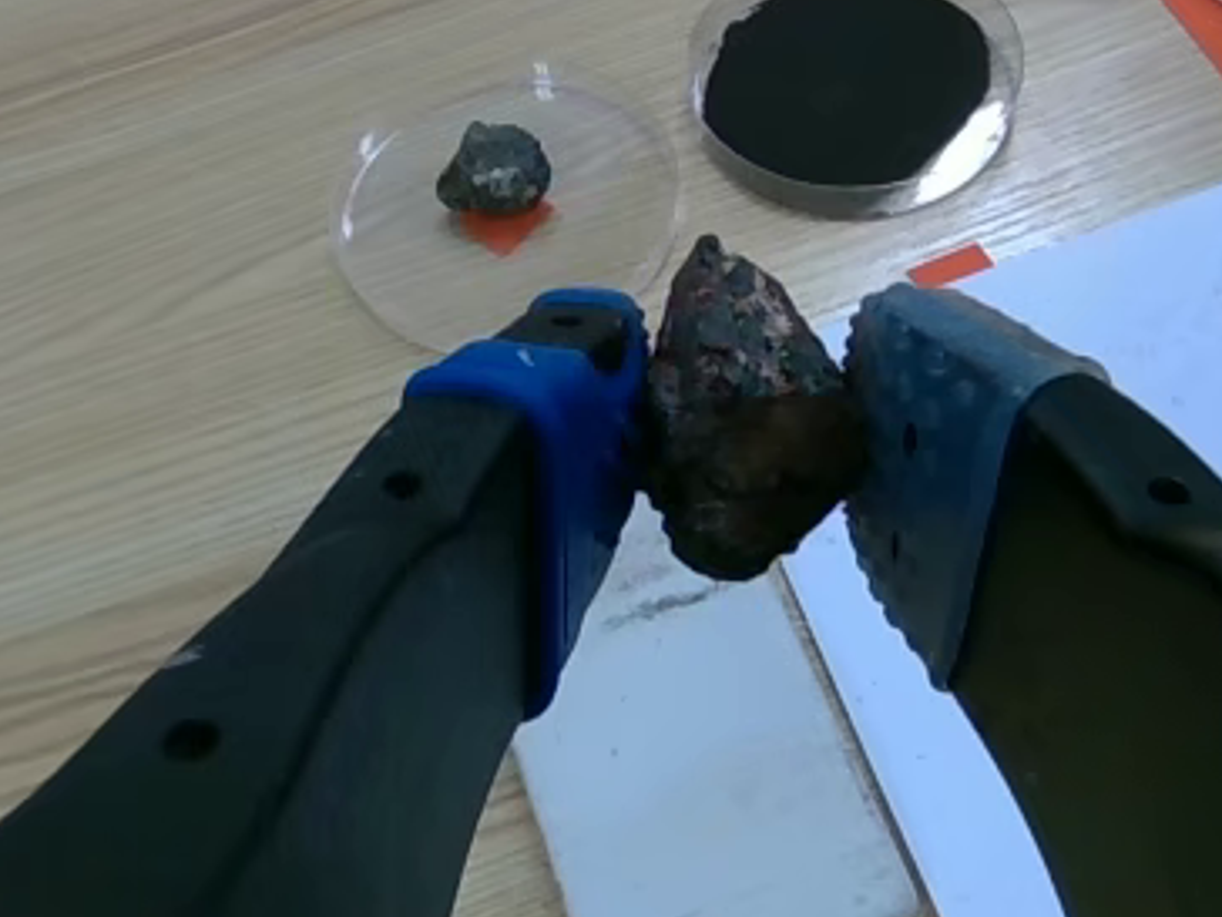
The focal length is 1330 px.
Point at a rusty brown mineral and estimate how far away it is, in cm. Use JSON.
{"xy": [760, 434], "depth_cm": 13.6}
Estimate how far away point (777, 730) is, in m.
0.260
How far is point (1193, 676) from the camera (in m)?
0.093
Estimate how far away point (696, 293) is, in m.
0.147
